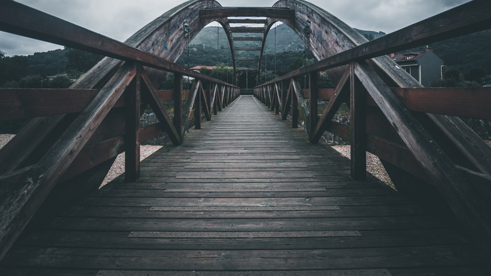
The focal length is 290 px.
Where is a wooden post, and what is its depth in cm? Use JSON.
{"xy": [132, 128], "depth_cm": 273.6}
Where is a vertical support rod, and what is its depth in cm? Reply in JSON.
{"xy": [357, 127], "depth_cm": 275.4}
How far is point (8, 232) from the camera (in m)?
1.934
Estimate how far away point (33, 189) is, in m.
2.005
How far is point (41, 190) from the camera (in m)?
2.028
